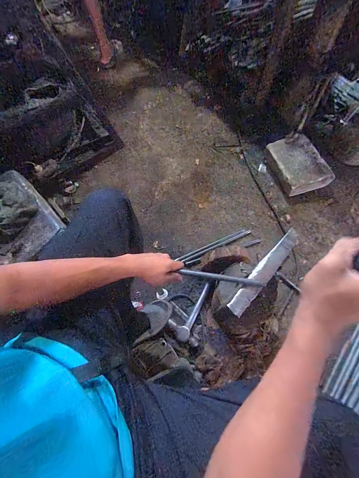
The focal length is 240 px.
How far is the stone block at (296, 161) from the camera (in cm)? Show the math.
Endpoints: (283, 139), (313, 190)
Actual size ≈ 28.3 cm
Apparent size = √((313 - 283)² + (190 - 139)²) = 59 px
Depth = focal length · actual size / apparent size = 240 · 28.3 / 59 = 115.1 cm
